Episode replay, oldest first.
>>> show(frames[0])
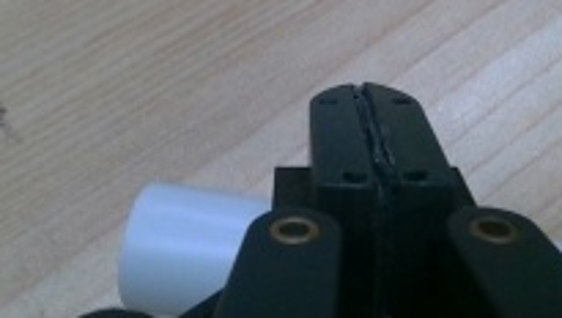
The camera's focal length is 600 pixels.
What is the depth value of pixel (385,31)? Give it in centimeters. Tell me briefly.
The camera is separated from pixel (385,31) by 14.5 cm.
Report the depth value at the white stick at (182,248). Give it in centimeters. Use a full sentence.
The white stick at (182,248) has a depth from the camera of 10.0 cm.
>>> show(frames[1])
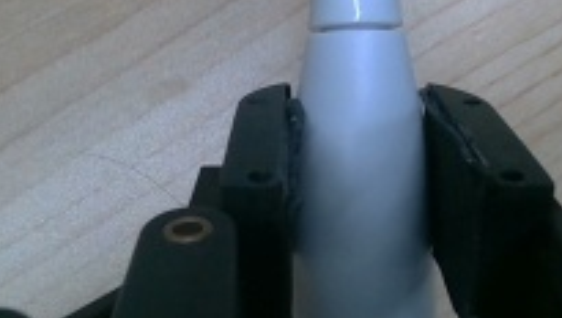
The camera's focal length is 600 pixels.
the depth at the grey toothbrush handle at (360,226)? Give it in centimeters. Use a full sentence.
The picture puts the grey toothbrush handle at (360,226) at a depth of 9.1 cm.
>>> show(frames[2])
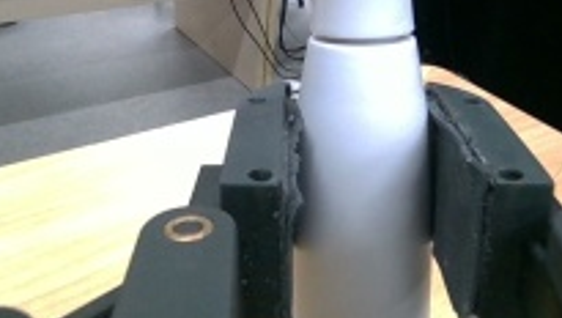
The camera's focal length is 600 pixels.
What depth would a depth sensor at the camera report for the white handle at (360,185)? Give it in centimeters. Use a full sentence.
From the viewpoint of this photo, the white handle at (360,185) is 9.2 cm away.
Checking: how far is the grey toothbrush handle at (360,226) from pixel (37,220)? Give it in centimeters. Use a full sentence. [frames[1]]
Measured point to point, the grey toothbrush handle at (360,226) and pixel (37,220) are 7.8 cm apart.
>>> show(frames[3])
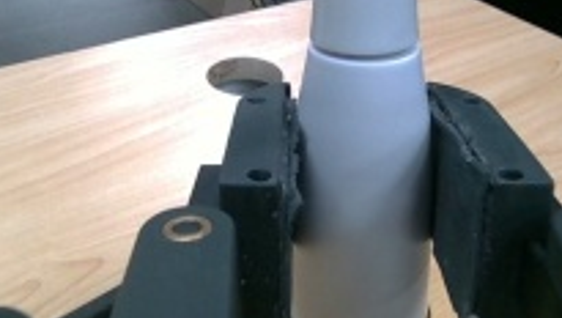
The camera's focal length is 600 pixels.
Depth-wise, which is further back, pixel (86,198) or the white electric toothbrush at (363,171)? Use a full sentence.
As for pixel (86,198) and the white electric toothbrush at (363,171), the farther away is pixel (86,198).
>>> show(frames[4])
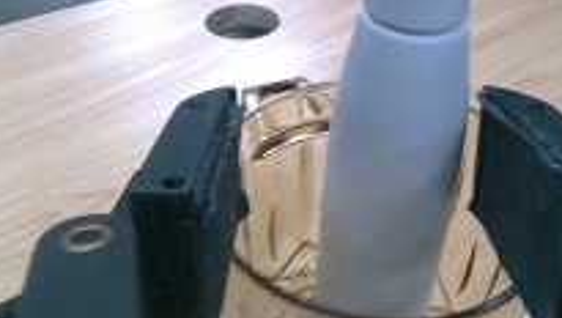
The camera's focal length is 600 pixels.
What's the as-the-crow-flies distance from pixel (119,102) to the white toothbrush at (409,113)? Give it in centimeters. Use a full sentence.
The segment joining pixel (119,102) and the white toothbrush at (409,113) has a length of 25.8 cm.
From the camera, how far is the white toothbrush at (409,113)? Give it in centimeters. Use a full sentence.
The white toothbrush at (409,113) appears at a camera distance of 8.9 cm.
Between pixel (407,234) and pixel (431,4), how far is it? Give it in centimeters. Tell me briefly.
Between pixel (431,4) and pixel (407,234), the distance is 3.8 cm.
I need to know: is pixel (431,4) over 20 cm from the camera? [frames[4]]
no
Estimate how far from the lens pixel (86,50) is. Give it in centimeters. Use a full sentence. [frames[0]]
By my estimate, pixel (86,50) is 15.0 cm from the camera.
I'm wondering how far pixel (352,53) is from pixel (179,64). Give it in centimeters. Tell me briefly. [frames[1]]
Pixel (179,64) and pixel (352,53) are 5.6 cm apart.
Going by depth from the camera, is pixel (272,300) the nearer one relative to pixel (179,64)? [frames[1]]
yes
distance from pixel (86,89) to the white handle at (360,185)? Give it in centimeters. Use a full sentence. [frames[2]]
The estimated distance from the white handle at (360,185) to pixel (86,89) is 163.6 cm.
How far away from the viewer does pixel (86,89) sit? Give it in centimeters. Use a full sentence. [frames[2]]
From where the picture was taken, pixel (86,89) is about 162.3 cm away.
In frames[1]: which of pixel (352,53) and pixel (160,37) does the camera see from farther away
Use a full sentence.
In terms of distance to the camera, between pixel (352,53) and pixel (160,37) the larger belongs to pixel (160,37).
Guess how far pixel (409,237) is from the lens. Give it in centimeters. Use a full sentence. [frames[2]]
From where the picture was taken, pixel (409,237) is about 9.6 cm away.
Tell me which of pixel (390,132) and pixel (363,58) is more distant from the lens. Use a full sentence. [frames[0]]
Of pixel (390,132) and pixel (363,58), the more distant from the viewpoint is pixel (363,58).
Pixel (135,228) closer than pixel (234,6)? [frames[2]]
yes
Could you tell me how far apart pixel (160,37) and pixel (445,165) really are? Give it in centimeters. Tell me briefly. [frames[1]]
The distance of pixel (160,37) from pixel (445,165) is about 7.6 cm.
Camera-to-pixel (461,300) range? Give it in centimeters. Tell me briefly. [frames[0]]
Pixel (461,300) appears at a camera distance of 7.0 cm.
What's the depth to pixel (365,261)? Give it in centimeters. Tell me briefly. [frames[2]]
Pixel (365,261) sits 9.4 cm from the camera.
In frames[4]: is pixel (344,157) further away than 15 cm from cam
no
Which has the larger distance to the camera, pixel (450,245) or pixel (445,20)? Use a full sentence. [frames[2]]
Given pixel (450,245) and pixel (445,20), the farther one from the lens is pixel (445,20).
